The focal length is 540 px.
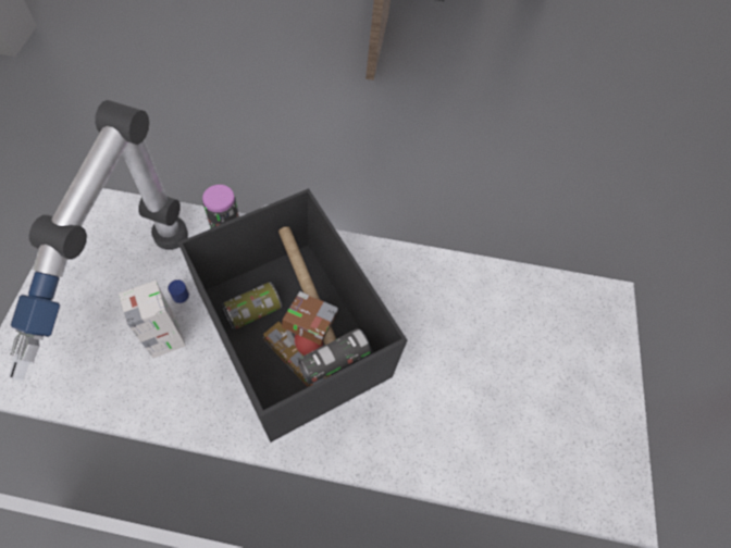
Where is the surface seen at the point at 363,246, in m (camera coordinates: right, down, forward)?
(-0.006, -0.070, 1.357)

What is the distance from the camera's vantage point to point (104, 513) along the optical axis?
1654mm

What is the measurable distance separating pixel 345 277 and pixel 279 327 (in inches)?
7.33

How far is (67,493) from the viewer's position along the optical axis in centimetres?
167.2

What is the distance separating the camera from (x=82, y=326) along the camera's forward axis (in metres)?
1.187

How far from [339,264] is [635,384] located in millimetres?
714

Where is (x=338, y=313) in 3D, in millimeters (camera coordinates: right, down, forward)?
(-64, 93, 1257)

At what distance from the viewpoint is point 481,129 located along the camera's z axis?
2598 mm

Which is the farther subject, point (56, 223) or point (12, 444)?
point (12, 444)

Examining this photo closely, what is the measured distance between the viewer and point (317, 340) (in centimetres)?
103.6

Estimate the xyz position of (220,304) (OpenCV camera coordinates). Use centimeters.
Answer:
(-34.2, 7.3, 124.1)

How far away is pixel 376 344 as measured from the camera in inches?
46.02

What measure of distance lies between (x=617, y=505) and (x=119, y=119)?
121.8cm

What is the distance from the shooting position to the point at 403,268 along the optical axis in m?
1.335

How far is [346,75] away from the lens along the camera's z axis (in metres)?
2.711

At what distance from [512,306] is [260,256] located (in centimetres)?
61.5

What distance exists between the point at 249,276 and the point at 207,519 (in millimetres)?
896

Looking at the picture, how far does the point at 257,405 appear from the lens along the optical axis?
920 millimetres

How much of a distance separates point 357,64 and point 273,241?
1.823m
